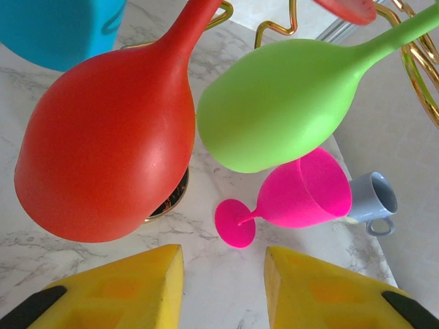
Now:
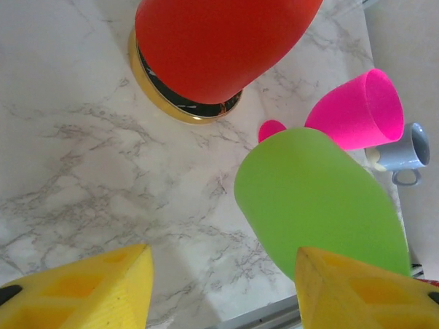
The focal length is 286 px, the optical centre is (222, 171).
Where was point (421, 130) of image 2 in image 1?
[382, 177]
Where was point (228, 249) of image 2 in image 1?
out of view
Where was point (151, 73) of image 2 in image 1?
hidden
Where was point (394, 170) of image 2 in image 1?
[366, 221]
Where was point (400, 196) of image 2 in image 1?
[381, 244]
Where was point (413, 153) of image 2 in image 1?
[378, 203]
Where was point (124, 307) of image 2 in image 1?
on the gripper
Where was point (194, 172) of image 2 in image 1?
hidden
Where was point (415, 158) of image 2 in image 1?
[381, 207]
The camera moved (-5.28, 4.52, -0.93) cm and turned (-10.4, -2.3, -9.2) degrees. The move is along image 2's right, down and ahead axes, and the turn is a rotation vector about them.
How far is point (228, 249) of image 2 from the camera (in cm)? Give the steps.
Match in image 1: out of view, so can't triangulate
Estimated depth ≈ 35.2 cm
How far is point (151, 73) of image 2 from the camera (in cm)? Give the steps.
Match in image 1: hidden, so can't triangulate
Estimated depth ≈ 30.9 cm
